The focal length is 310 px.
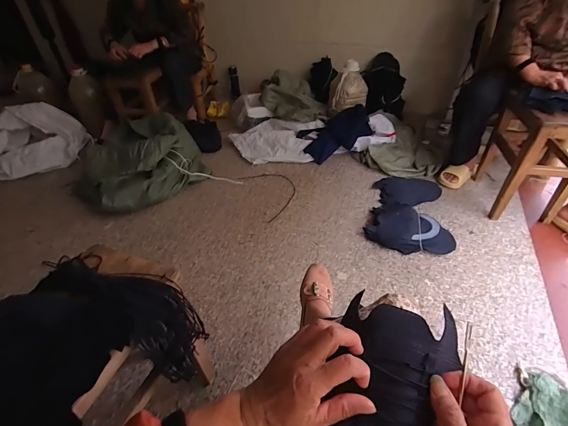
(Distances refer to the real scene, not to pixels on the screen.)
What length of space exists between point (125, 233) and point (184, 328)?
2.441 feet

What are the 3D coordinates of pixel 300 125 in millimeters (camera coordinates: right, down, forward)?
(90, -472, 1695)

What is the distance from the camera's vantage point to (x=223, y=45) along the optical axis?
210.5 cm

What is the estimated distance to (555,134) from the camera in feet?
3.383

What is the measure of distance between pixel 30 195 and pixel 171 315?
1.107m

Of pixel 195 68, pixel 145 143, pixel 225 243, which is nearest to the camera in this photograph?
pixel 225 243

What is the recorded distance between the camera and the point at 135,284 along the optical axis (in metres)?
0.560

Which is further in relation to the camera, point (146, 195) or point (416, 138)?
point (416, 138)

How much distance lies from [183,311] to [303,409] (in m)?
0.384

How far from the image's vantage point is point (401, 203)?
4.182ft

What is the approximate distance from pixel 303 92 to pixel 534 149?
1.161 meters

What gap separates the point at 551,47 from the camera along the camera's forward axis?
1.166 meters

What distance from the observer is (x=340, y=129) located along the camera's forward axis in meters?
1.626

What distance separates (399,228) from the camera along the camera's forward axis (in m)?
1.145

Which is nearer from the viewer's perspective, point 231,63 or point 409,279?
point 409,279

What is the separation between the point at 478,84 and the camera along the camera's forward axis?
117.6cm

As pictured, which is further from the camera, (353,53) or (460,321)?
(353,53)

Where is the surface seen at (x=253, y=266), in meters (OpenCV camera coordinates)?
(-0.108, 0.189, 1.113)

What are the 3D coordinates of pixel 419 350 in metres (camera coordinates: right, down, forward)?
(0.140, 0.142, 0.323)

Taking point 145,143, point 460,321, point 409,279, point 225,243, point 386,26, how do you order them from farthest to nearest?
point 386,26
point 145,143
point 225,243
point 409,279
point 460,321

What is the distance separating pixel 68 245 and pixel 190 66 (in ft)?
3.717

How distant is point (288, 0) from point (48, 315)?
222.2 cm

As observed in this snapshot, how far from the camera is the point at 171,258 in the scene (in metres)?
1.126
